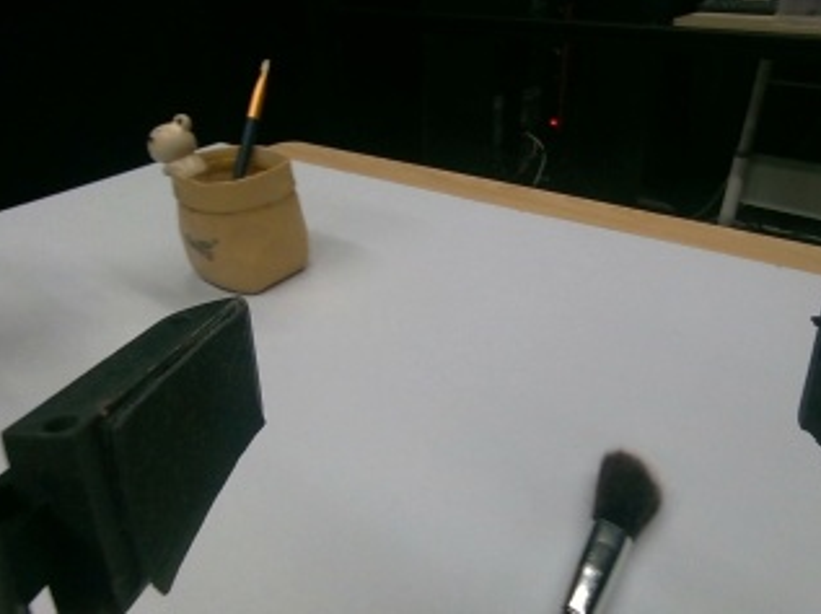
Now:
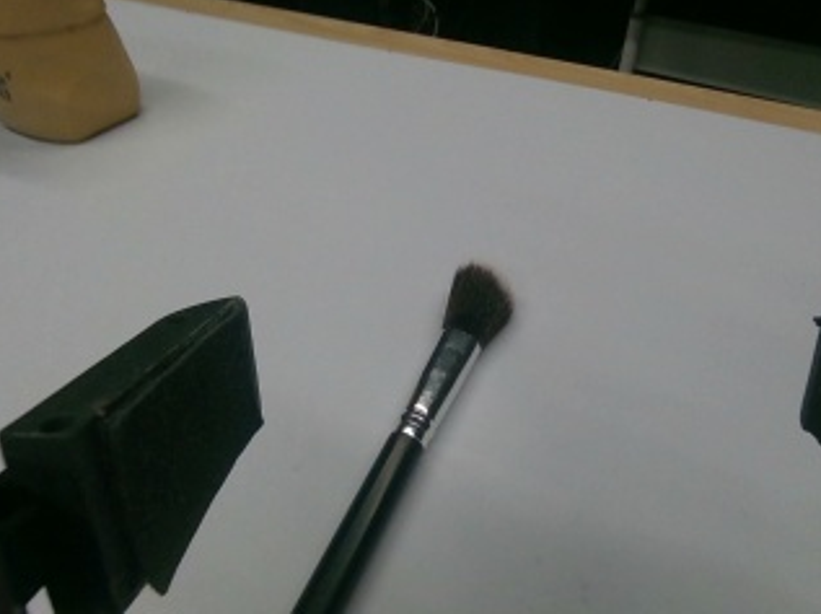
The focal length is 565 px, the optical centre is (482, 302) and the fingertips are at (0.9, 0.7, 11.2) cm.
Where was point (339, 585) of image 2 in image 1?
out of view
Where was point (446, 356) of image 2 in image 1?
[599, 551]
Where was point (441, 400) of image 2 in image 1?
[597, 597]
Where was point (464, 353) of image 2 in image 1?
[616, 547]
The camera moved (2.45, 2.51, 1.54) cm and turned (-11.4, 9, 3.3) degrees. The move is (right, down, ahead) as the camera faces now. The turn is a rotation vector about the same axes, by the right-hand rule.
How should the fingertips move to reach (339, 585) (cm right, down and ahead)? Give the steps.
Same point in image 1: out of view, so can't triangulate
Estimated depth ≈ 14.2 cm
Right of the camera = (x − centre x) × depth ÷ focal length = (339 − 482) × 14.2 ÷ 565 = -3.6 cm
Down from the camera = (y − centre y) × depth ÷ focal length = (585 − 302) × 14.2 ÷ 565 = 7.1 cm
Offset = (right, down, depth) − fingertips = (-3.6, 7.1, 14.2) − (0.9, 0.7, 11.2) = (-4.5, 6.4, 3.0) cm
Is that point where the fingertips would close? no
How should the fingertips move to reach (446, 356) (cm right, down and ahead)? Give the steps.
Same point in image 1: (599, 551)
Lens distortion: small
Without the rotation = (599, 551) rotated by (11.4, -9, -3.3) degrees = (514, 418)
Parallax in x = 514 − 446 = 68 px
Pixels from centre = 514 − 482 = 32 px
Depth = (focal length × move right − pixels from centre × move ahead) ÷ parallax = (565 × 2.45 − 32 × 1.54) ÷ 68 = (1384.25 − 49.28) ÷ 68 = 1334.97 ÷ 68 = 19.6 cm
Right of the camera = (x − centre x) × depth ÷ focal length = (446 − 482) × 19.6 ÷ 565 = -1.2 cm
Down from the camera = (y − centre y) × depth ÷ focal length = (356 − 302) × 19.6 ÷ 565 = 1.9 cm
Offset = (right, down, depth) − fingertips = (-1.2, 1.9, 19.6) − (0.9, 0.7, 11.2) = (-2.1, 1.2, 8.4) cm
Is that point where the fingertips would close? no
